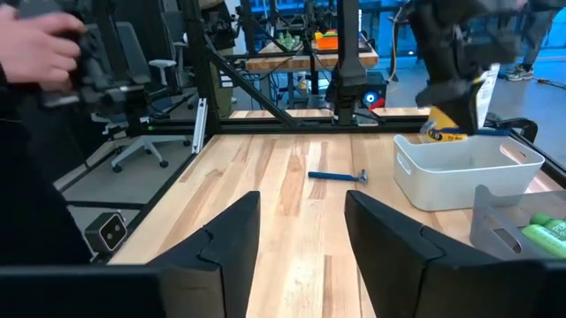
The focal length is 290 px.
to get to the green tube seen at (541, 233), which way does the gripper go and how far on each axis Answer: Right by 32.6 cm, then down by 16.7 cm, then forward by 21.7 cm.
